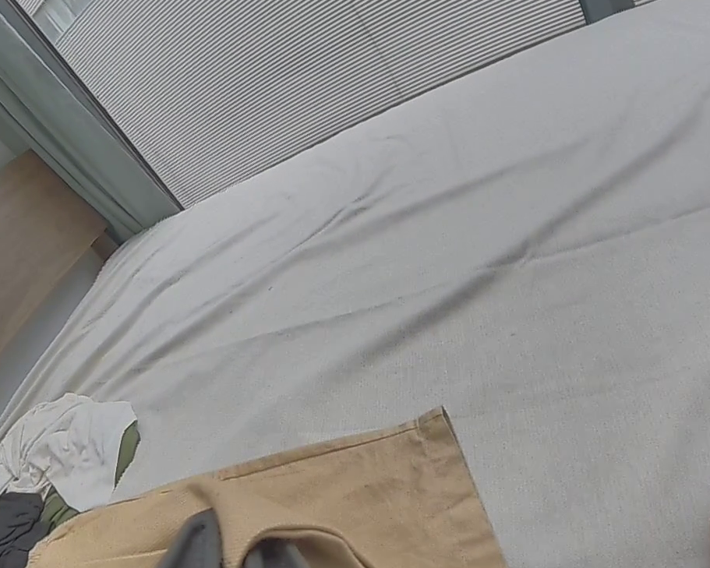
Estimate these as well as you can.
> What distance is the surface at (199, 184) from the camera at? Report lengths in centimetres. Write numbers in words.
One hundred twenty-three centimetres.
> What distance is the surface at (284, 130) from the camera at? Report lengths in centimetres. Write numbers in words.
One hundred thirteen centimetres.
> What distance is the surface at (422, 435) from the camera at? Report lengths in centimetres. Write numbers in words.
Thirty centimetres.
> What distance is the surface at (375, 113) from the camera at? Report lengths in centimetres. Write numbers in words.
One hundred eight centimetres.
> What distance is the surface at (190, 195) from the camera at? Report lengths in centimetres. Write numbers in words.
One hundred twenty-six centimetres.
